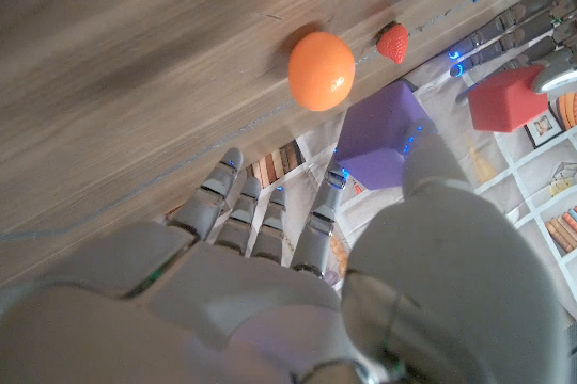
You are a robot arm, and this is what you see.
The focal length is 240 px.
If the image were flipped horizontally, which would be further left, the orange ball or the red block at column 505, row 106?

the red block

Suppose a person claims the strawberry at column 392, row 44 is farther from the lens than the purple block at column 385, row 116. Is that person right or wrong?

right

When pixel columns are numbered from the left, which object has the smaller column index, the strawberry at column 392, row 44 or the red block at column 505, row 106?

the strawberry

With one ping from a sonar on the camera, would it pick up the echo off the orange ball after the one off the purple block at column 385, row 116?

yes

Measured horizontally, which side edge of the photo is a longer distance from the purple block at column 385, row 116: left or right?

left

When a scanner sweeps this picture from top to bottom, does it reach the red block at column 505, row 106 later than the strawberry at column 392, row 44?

yes

